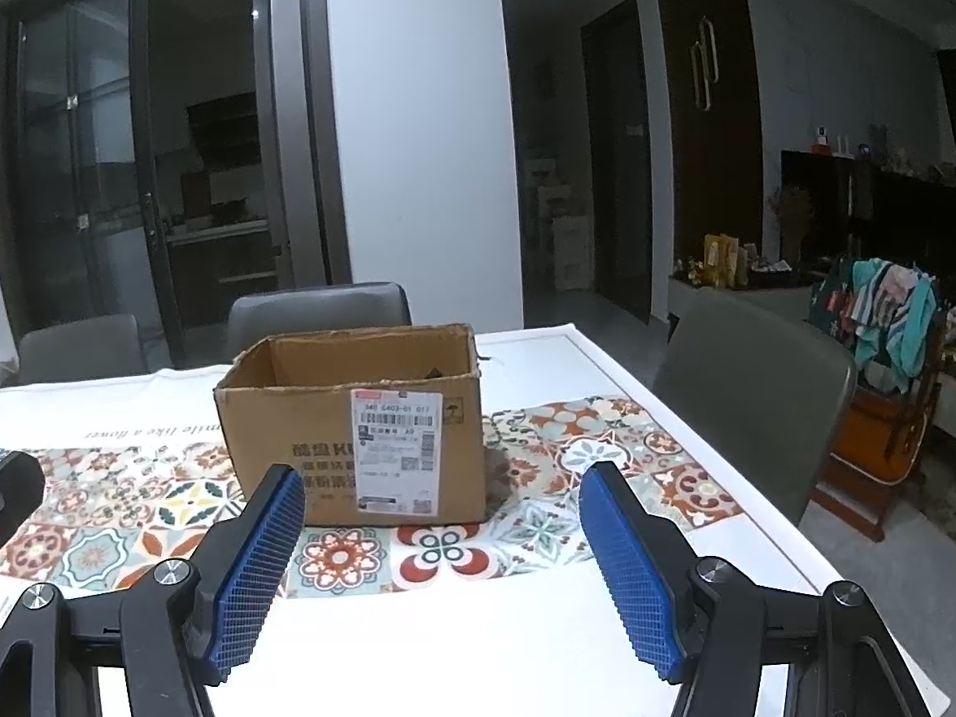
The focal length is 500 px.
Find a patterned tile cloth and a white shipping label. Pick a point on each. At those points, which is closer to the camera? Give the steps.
Patterned tile cloth: pixel (118, 509), depth ~ 47.1 cm
White shipping label: pixel (394, 424), depth ~ 40.5 cm
Compare the depths: 40.5 < 47.1
Answer: white shipping label
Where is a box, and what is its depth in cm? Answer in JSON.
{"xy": [294, 402], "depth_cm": 40.1}
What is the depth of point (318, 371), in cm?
54.6
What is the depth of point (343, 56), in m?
1.438
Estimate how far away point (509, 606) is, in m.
0.344
